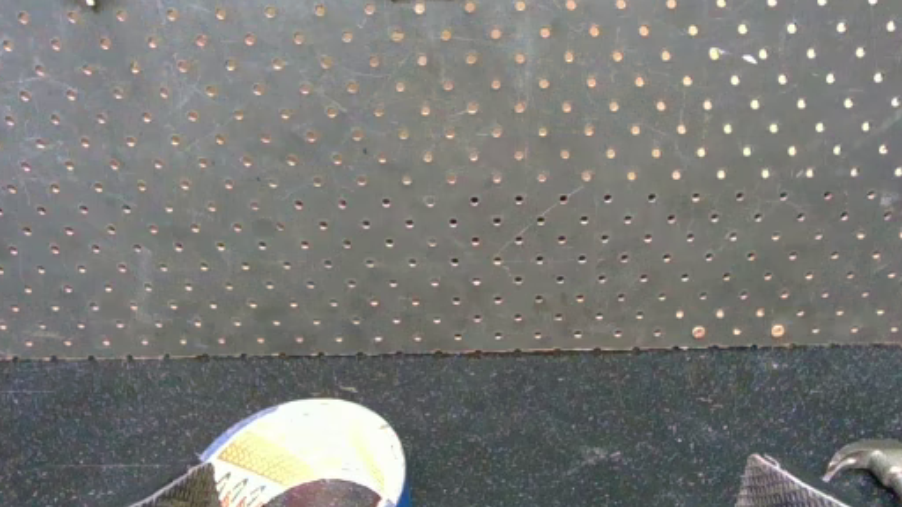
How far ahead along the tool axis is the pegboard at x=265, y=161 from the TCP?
25.3 cm.

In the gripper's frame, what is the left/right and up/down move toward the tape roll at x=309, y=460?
Left: 8.8 cm / down: 13.8 cm.

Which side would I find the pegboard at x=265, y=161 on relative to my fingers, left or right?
Left.

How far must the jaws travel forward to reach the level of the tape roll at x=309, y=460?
13.9 cm.

